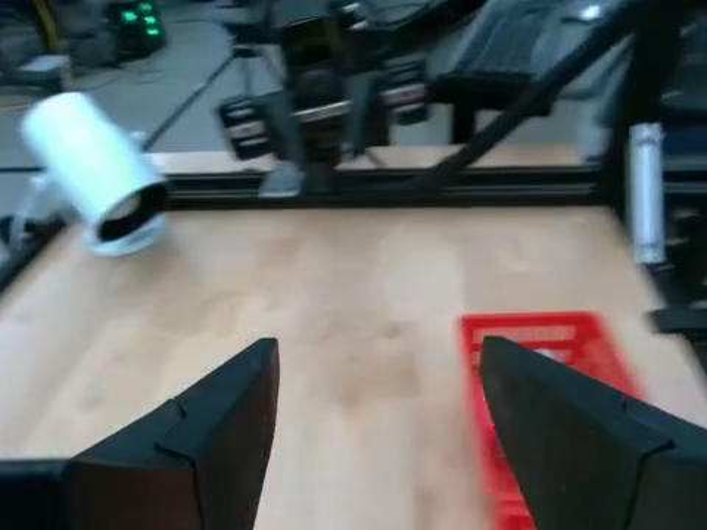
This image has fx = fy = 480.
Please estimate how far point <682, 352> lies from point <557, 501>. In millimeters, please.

428 millimeters

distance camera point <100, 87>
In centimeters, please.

373.3 centimeters

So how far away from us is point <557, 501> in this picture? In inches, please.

3.1 inches

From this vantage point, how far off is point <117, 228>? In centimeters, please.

57.8 centimeters

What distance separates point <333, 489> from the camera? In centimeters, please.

34.7 centimeters

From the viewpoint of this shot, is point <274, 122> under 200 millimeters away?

no

